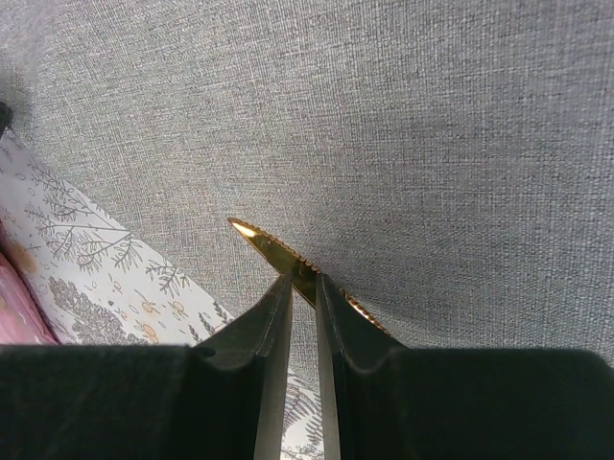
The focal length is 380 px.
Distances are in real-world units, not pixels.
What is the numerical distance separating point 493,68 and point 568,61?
15 millimetres

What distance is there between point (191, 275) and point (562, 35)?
0.587 feet

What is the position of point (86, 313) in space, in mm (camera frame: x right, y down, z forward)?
(-175, 63, 296)

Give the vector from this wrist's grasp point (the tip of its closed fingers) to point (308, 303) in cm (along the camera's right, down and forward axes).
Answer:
(0.2, 1.2, 2.0)

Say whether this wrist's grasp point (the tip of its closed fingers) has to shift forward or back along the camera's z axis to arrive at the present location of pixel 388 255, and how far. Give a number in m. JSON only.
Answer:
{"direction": "back", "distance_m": 0.020}

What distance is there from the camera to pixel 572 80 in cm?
8.5

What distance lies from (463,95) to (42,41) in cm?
18.2

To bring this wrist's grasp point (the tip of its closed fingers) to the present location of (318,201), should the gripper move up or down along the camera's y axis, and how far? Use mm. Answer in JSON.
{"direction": "up", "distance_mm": 31}

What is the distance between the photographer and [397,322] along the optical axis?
5.58 inches

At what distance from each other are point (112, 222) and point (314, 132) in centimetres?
14.7

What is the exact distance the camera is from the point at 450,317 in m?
0.130

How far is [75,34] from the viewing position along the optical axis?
6.16 inches

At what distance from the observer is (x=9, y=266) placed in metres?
0.311

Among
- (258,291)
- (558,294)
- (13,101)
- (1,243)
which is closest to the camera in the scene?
(558,294)

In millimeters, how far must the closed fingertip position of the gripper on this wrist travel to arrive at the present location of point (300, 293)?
16

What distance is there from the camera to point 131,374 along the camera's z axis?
0.108 ft

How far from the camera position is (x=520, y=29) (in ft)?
0.280

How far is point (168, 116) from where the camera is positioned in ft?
0.505

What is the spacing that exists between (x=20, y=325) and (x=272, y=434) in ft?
1.209

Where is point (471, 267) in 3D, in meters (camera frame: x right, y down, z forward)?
(0.051, 0.011, 0.118)

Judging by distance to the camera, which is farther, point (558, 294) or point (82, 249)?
point (82, 249)

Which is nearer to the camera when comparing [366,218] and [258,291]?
[366,218]

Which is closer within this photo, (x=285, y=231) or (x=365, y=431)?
(x=365, y=431)

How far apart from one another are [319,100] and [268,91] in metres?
0.020

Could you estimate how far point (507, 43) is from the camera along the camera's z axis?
0.087m

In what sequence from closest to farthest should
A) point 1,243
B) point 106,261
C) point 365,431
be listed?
point 365,431
point 106,261
point 1,243

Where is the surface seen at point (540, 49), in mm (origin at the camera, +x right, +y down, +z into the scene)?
(53, -42, 85)
